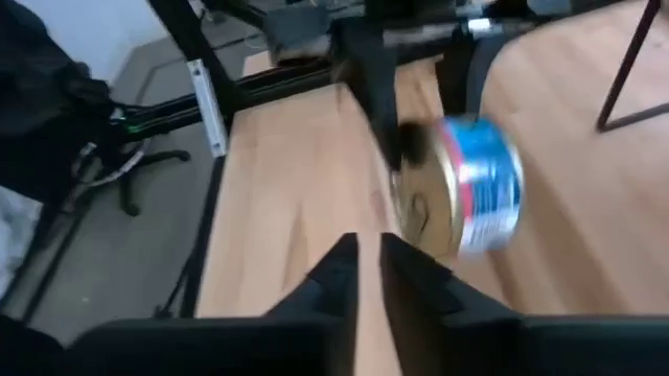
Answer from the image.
Give me the range from the camera to the point at (533, 237). Answer in a sentence. Relative to the camera, the point at (533, 237) sits at a depth of 324 millimeters.
Does the point at (260, 185) or the point at (69, 16) sit farther from the camera? Answer in a sentence. Between the point at (69, 16) and the point at (260, 185), the one that lies farther from the camera is the point at (69, 16).
Is the distance from the camera to the point at (99, 160) smaller than the distance from the camera to the point at (511, 167)? no
Kindly provide the distance between the point at (533, 237) and the point at (99, 160). Answer in a sentence. From the point at (533, 237) to the point at (99, 160) it is 2346 millimeters.
Is it the point at (133, 175) or the point at (250, 299) that's closer to the camera? Answer in a sentence. Of the point at (133, 175) and the point at (250, 299), the shallower in depth is the point at (250, 299).
Can you measure the point at (511, 167) to the point at (260, 185)? Answer in a sentence. The distance separating the point at (511, 167) and the point at (260, 185) is roughly 362 millimeters.
